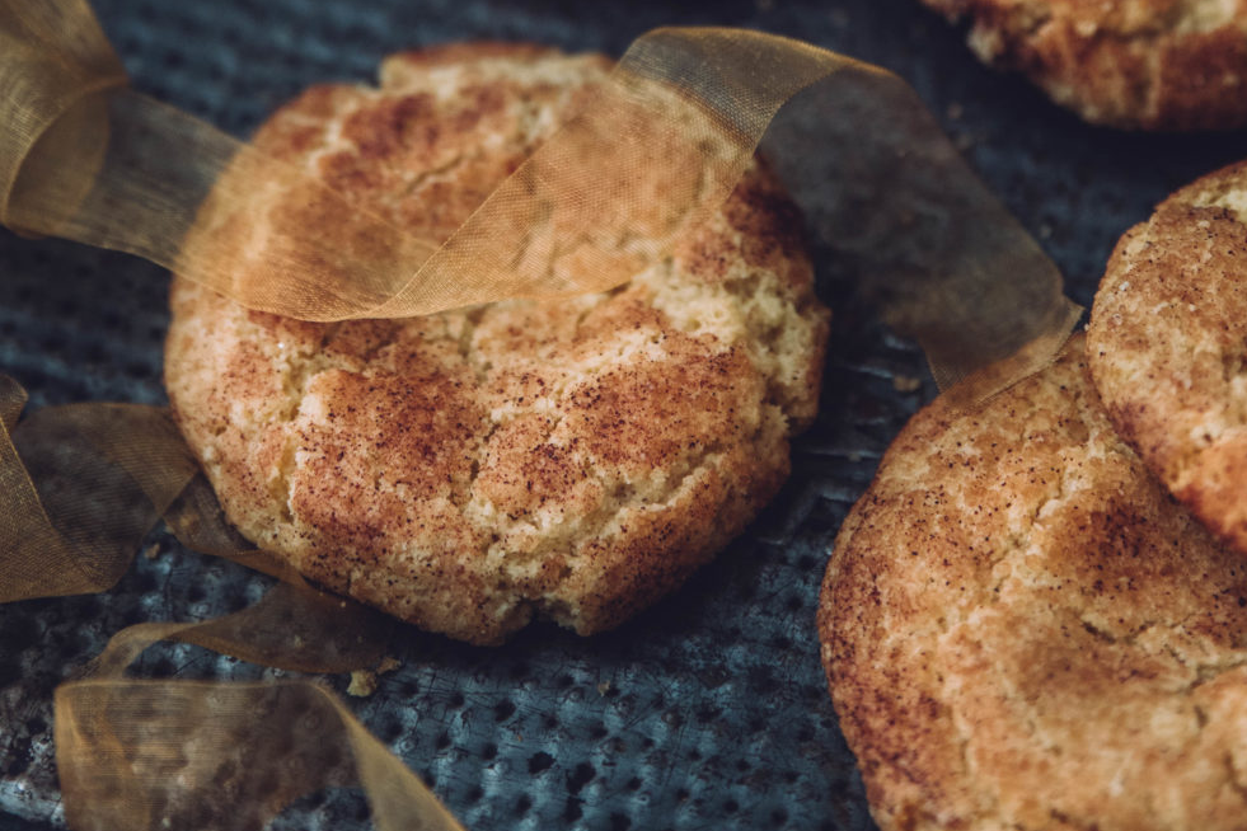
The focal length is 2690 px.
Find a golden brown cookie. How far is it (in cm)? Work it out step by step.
Pixel: (500, 386)
Edges: (167, 356), (817, 397)
Size in the image = sqrt((817 - 167)^2 + (397 - 356)^2) = 651 px
Actual size: about 8.0 cm
Distance = focal length * actual size / size in the image = 2690 * 8.0 / 651 = 33.1 cm
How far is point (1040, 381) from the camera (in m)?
0.331
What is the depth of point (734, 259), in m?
0.339
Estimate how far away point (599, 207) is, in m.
0.342
